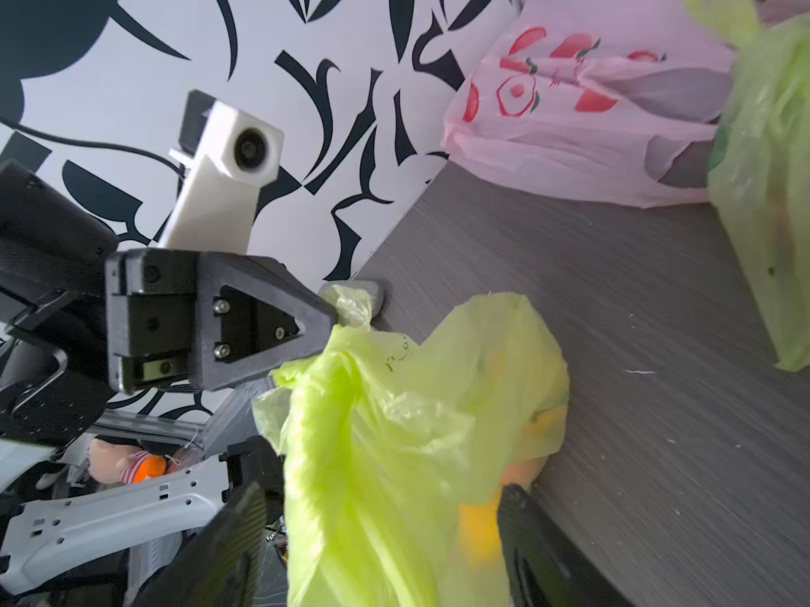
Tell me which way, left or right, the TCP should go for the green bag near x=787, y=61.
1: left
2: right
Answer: 2
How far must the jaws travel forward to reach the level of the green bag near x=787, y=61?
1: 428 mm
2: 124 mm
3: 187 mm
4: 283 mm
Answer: 3
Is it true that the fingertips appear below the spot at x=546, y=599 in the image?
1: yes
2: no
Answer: 2
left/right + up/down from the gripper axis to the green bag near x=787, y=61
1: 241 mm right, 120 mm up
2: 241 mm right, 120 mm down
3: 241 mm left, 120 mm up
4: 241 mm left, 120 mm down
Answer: 1
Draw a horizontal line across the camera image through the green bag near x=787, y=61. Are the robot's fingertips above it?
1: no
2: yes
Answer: 1
